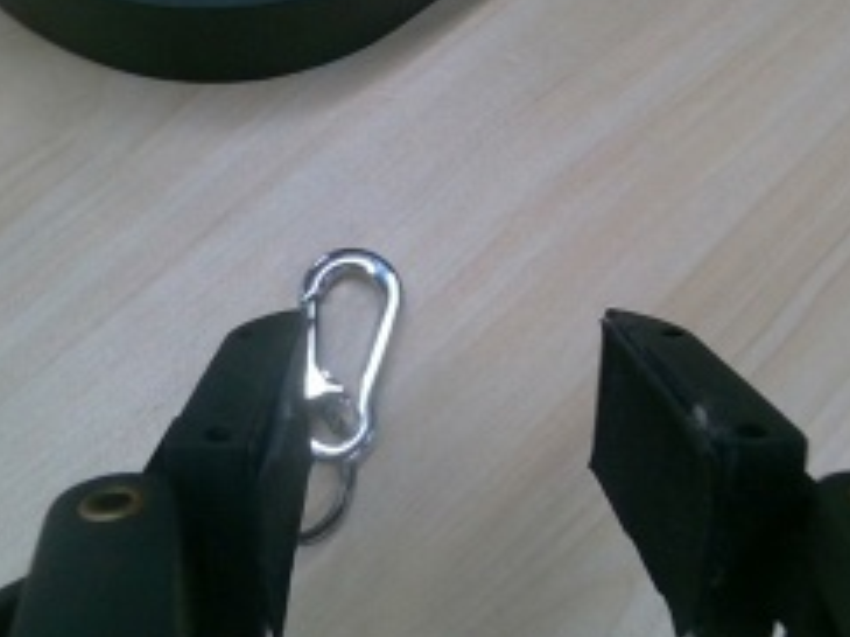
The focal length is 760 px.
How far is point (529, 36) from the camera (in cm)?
19.5
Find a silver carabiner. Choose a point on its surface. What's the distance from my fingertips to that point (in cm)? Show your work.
Where the fingertips would meet: pixel (446, 372), depth ≈ 11.4 cm
Silver carabiner: pixel (348, 414), depth ≈ 16.8 cm
Ahead = object depth - fingertip depth = 16.8 - 11.4 = 5.4 cm
Right of the fingertips ≈ -1.7 cm
Down from the fingertips ≈ 1.3 cm
Total distance = √(ahead² + right² + down²) = √(5.4² + (-1.7)² + 1.3²) = 5.8 cm
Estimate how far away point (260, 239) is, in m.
0.17
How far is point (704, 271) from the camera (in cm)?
18.6
